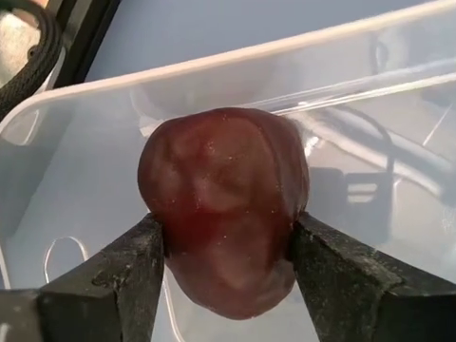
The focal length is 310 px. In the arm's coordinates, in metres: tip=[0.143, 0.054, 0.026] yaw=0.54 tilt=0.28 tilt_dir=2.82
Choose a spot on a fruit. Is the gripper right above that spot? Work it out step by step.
Fruit: pixel (223, 205)
Where the gripper would land: (226, 227)
Offset right in the picture: about 0.001 m
Offset up in the picture: about 0.013 m
Picture right, in the arm's axes = (cos(yaw), sin(yaw)) = (cos(0.54), sin(0.54)) = (0.858, 0.514)
Picture up, in the arm's axes = (-sin(yaw), cos(yaw)) = (-0.514, 0.858)
Move = offset right * picture right + offset up * picture up = 0.001 * (0.858, 0.514) + 0.013 * (-0.514, 0.858) = (-0.006, 0.012) m
Target = tip + move = (0.143, 0.054) + (-0.006, 0.012) = (0.137, 0.066) m
Distance to move = sqrt((-0.006)^2 + 0.012^2) = 0.013 m
Lined up (within 0.02 m)? 0.013 < 0.02, so yes
